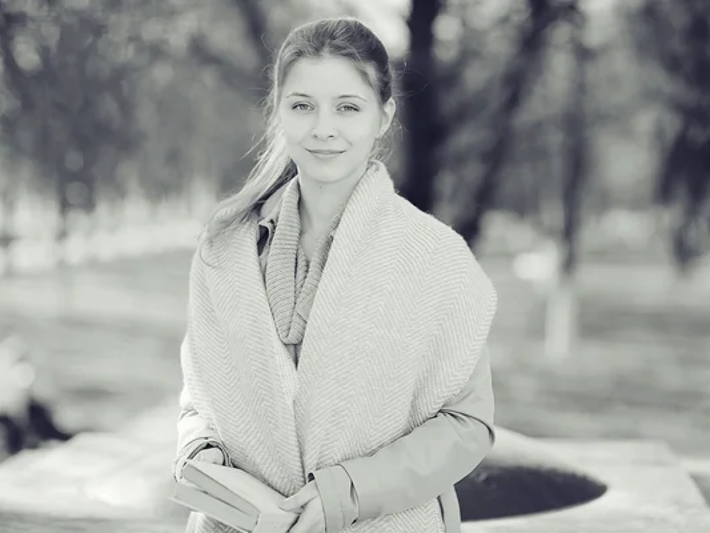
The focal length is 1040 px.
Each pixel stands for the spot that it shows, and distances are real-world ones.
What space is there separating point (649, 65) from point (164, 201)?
758 centimetres

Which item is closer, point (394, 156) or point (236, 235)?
point (236, 235)

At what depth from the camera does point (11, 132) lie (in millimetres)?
7281

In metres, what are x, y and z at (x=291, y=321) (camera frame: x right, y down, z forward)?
(-0.10, 0.09, 1.70)

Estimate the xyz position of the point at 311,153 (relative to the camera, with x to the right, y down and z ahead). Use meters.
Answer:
(-0.07, -0.18, 1.68)

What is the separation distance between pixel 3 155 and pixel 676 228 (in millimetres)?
5446

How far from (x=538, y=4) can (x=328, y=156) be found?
4188mm

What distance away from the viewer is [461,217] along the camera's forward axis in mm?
5536

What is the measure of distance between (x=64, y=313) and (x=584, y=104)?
641cm

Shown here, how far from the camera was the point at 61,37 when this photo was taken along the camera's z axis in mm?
6567

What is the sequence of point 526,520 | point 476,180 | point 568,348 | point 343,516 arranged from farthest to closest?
point 568,348
point 476,180
point 526,520
point 343,516

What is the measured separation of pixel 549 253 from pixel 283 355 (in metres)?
14.1

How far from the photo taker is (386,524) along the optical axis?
170 cm

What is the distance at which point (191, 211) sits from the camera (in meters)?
13.9

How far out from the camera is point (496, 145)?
18.4 feet

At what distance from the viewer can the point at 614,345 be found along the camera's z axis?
431 inches

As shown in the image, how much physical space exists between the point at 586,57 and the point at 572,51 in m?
0.12

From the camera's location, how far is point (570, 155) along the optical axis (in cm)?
856

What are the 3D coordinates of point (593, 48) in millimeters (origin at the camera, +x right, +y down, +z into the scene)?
(1823, -1665, 7949)

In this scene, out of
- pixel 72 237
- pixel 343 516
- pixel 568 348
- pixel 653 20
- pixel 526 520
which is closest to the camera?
pixel 343 516

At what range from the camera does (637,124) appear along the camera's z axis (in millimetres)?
9849

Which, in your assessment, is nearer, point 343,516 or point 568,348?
point 343,516

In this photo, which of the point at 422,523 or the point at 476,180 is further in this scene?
the point at 476,180
